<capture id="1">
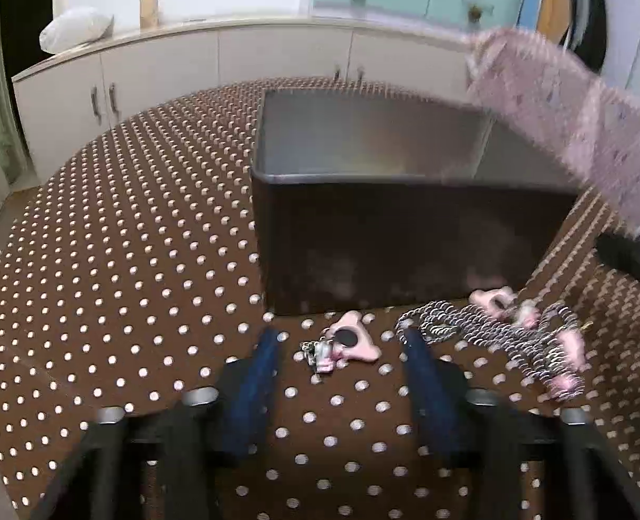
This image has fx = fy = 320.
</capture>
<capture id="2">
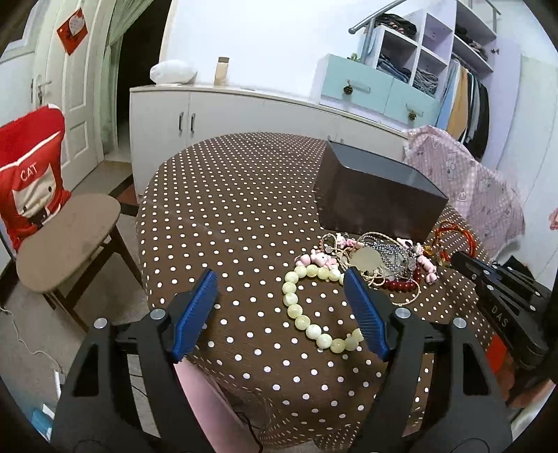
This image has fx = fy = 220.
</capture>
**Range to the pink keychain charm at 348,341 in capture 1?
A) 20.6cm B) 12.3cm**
B

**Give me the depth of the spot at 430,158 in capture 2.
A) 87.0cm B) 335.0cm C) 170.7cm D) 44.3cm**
A

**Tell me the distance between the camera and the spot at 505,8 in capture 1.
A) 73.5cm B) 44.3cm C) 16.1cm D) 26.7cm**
A

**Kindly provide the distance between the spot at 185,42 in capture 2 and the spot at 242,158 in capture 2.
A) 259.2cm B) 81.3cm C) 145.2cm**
C

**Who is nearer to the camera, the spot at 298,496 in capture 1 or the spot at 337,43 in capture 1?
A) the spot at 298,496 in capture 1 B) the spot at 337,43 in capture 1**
A

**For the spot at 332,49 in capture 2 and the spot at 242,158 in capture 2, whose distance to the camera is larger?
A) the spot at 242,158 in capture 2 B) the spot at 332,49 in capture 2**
B

